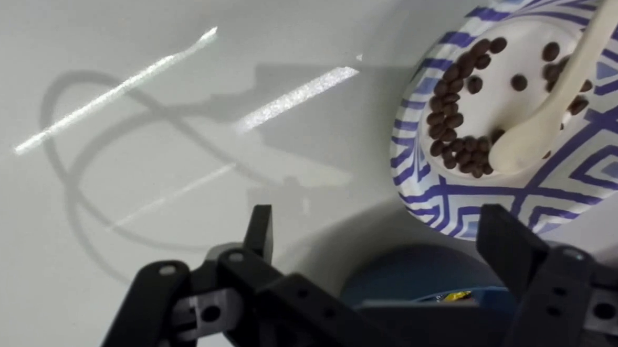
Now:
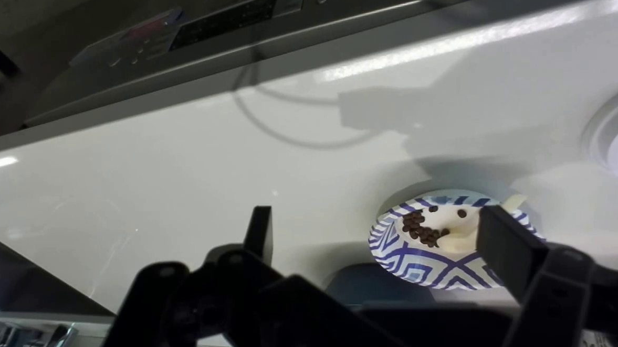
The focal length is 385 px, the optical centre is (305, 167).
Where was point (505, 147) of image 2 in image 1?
out of view
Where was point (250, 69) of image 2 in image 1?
out of view
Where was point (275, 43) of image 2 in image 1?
out of view
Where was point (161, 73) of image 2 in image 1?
out of view
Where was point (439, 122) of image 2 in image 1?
out of view
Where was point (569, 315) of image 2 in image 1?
on the gripper
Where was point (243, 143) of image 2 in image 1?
[124, 28]
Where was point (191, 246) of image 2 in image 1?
[81, 327]
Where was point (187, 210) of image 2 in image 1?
[54, 242]
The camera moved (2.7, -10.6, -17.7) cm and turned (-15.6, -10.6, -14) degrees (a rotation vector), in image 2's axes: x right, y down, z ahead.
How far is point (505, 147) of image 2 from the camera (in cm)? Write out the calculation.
Same point in image 1: out of view, so can't triangulate
Depth ≈ 29.0 cm
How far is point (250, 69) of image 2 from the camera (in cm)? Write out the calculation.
Same point in image 1: out of view, so can't triangulate
Depth ≈ 29.7 cm
